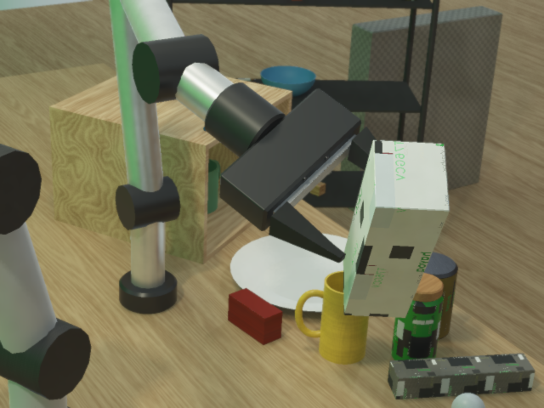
The distance from point x=148, y=278 to the block @ x=255, y=316 is 0.17 m.
Relative to the camera, the box @ x=460, y=376 sits at a depth of 1.39 m.
The distance from the camera to the block @ x=255, y=316 is 1.49 m.
The jar @ x=420, y=322 appears at a camera distance of 1.41 m.
The distance between the lens and point x=91, y=184 is 1.74 m.
The range from the camera to point x=103, y=219 is 1.75 m.
